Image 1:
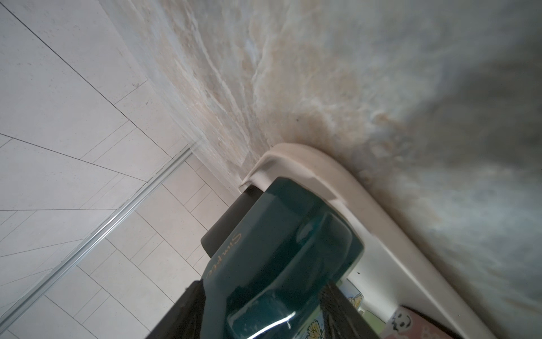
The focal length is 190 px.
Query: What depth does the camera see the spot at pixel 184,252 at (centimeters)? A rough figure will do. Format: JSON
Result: {"value_cm": 75}
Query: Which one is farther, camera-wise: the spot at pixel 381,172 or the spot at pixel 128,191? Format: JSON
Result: {"value": "spot at pixel 128,191"}
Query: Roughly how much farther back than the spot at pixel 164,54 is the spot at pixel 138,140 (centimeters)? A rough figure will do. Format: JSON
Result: {"value_cm": 33}
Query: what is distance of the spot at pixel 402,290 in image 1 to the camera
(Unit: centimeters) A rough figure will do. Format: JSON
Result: {"value_cm": 13}
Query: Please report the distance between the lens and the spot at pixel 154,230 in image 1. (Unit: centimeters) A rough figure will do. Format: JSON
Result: {"value_cm": 73}
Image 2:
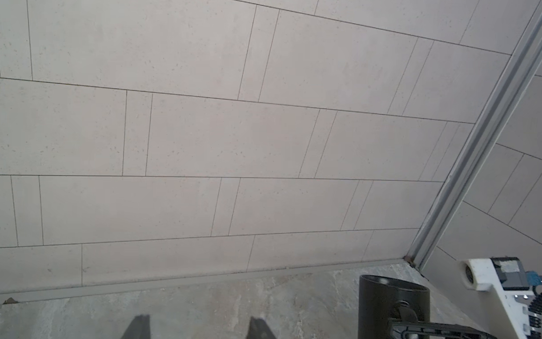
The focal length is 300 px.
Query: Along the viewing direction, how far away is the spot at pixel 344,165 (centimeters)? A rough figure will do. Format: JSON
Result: {"value_cm": 66}
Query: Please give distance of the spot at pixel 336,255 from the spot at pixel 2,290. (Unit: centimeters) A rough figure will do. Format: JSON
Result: {"value_cm": 69}
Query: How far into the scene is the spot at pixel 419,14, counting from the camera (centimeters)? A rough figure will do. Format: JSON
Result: {"value_cm": 58}
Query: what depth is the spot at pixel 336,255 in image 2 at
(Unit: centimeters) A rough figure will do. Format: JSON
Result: {"value_cm": 77}
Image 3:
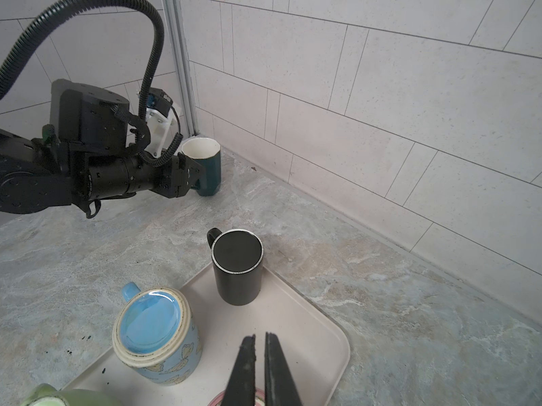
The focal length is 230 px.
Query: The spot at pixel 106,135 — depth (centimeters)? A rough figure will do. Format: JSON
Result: {"value_cm": 26}
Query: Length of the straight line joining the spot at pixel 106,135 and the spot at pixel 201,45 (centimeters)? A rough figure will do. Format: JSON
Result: {"value_cm": 48}
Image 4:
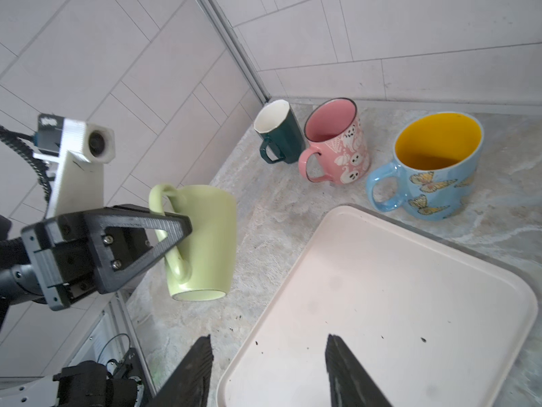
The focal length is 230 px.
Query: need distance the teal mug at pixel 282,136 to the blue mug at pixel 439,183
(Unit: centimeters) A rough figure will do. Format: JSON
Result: {"value_cm": 29}
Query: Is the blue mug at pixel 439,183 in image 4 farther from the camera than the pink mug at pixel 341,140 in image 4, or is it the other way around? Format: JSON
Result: {"value": "pink mug"}
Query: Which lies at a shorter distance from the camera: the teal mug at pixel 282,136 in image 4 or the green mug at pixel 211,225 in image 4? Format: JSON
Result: {"value": "green mug"}
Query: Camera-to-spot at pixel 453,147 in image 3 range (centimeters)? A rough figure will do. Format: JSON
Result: {"value_cm": 40}
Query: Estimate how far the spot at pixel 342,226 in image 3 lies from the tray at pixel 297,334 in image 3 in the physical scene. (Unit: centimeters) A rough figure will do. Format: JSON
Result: {"value_cm": 26}
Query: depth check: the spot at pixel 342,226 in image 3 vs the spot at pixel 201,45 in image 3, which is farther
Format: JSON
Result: {"value": "spot at pixel 201,45 in image 3"}
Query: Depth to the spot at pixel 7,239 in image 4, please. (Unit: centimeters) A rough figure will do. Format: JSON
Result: {"value_cm": 21}
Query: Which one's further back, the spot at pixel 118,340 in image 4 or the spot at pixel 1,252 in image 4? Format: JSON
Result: {"value": "spot at pixel 118,340 in image 4"}
